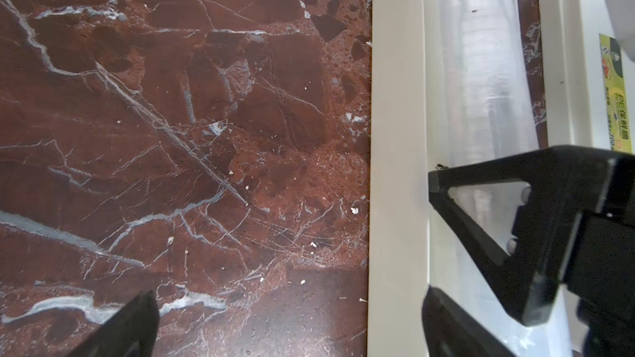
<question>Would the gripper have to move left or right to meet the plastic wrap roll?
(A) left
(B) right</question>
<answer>B</answer>
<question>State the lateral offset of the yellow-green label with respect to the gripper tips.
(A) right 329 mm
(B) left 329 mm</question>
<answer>A</answer>
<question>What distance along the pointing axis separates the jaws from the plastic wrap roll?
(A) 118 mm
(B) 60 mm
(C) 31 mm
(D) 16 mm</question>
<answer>A</answer>
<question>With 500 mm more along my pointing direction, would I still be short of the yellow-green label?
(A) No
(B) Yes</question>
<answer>A</answer>
